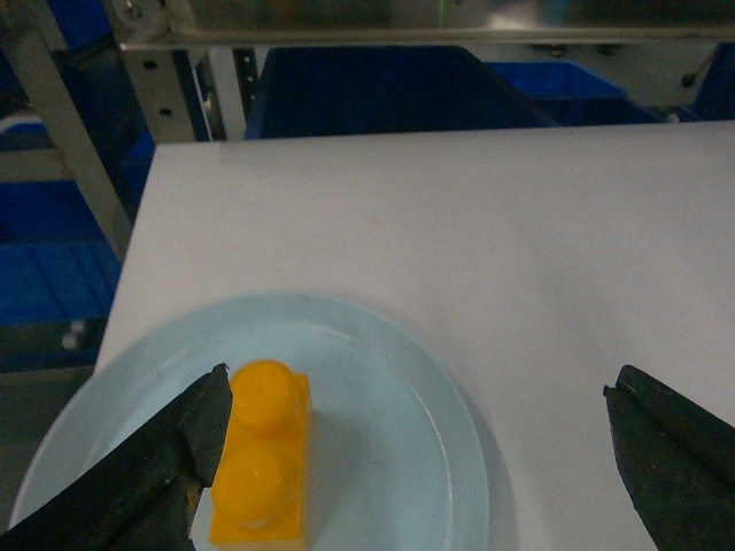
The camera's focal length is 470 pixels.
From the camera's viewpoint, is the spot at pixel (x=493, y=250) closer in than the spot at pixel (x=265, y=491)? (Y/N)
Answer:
N
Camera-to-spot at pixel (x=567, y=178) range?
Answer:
14.3 inches
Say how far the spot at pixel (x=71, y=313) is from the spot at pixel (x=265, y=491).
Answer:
32.2 inches
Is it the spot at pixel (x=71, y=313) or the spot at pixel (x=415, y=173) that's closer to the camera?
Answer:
The spot at pixel (x=415, y=173)
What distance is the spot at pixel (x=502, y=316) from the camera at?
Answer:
10.6 inches
